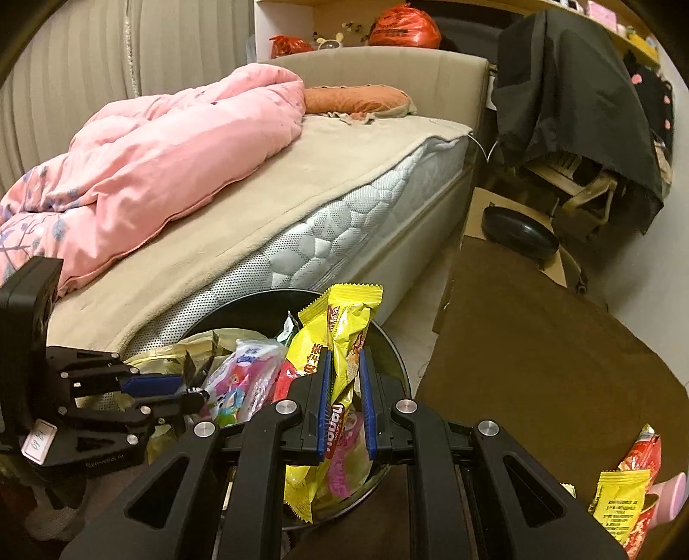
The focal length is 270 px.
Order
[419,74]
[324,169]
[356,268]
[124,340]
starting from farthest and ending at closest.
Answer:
[419,74], [356,268], [324,169], [124,340]

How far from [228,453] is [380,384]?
2.30 inches

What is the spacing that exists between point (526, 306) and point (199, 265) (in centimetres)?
33.6

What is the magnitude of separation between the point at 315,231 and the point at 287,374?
0.229 m

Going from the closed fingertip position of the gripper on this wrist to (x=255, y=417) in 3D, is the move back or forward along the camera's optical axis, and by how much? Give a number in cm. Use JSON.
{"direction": "back", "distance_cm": 5.6}

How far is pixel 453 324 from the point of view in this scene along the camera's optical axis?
212 millimetres

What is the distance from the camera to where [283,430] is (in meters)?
0.071

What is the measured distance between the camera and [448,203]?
0.872 m

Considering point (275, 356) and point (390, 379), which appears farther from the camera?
point (275, 356)

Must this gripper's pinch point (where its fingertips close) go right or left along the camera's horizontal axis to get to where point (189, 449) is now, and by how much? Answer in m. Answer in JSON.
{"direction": "left", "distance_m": 0.044}

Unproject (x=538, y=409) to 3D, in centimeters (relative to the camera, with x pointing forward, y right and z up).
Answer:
(14.9, 14.9, -9.3)

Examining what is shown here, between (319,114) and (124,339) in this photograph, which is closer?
(124,339)

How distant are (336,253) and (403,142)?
0.356 meters

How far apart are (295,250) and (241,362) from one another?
6.03 inches

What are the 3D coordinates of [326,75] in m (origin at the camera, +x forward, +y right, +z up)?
(1.050, -0.097, 1.107)

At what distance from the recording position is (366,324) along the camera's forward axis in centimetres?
13.0

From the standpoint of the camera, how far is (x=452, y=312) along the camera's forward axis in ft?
0.743

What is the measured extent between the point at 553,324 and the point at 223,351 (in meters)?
0.320

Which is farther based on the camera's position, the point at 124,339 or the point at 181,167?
the point at 181,167

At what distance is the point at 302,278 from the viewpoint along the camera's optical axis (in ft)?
1.068

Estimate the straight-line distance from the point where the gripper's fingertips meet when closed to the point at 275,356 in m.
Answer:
0.108

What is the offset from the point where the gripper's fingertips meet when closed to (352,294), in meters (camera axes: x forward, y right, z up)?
(0.011, 0.003, 0.034)

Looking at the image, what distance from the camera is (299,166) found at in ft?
1.467

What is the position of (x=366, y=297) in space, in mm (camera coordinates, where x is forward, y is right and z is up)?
(137, 11, -4)

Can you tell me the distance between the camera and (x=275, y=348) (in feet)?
0.734

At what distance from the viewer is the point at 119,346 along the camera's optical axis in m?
0.176

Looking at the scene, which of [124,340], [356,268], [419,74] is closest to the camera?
[124,340]
